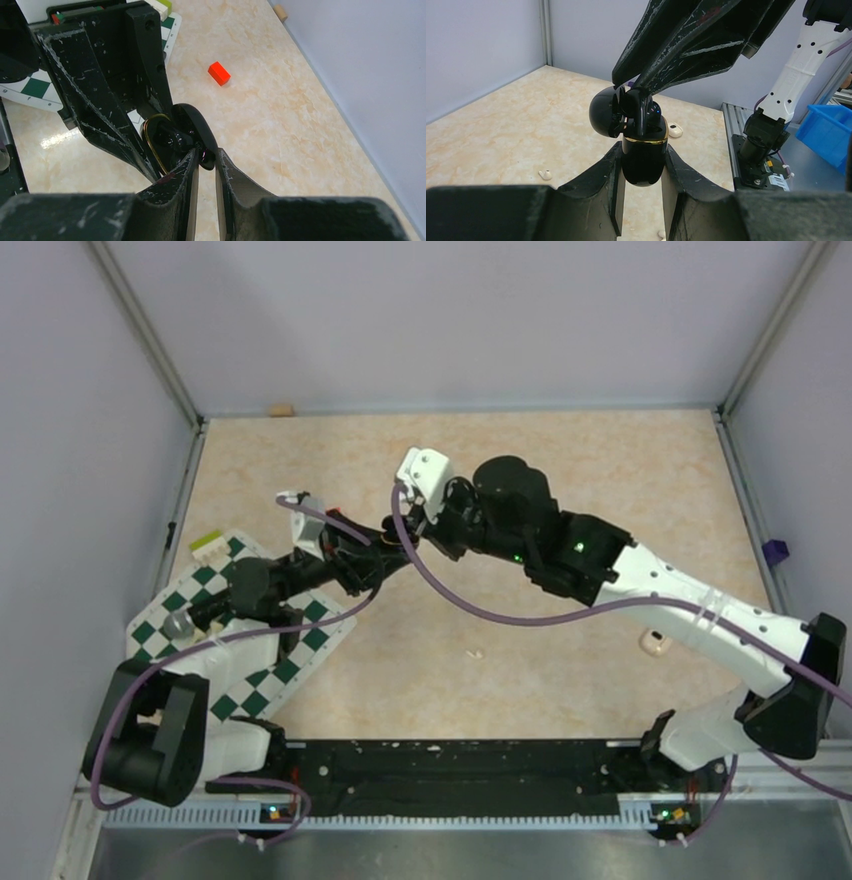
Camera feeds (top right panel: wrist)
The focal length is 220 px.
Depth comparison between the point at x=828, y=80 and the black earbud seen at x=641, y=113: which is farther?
I think the point at x=828, y=80.

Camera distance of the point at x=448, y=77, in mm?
The point at x=448, y=77 sits about 537 mm away.

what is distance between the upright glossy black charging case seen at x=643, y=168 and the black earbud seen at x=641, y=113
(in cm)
2.6 cm or so.

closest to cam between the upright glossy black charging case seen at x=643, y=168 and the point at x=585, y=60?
The upright glossy black charging case seen at x=643, y=168 is closer.

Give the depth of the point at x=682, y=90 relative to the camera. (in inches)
Estimated at 33.5 in.

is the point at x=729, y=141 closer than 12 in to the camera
Nope

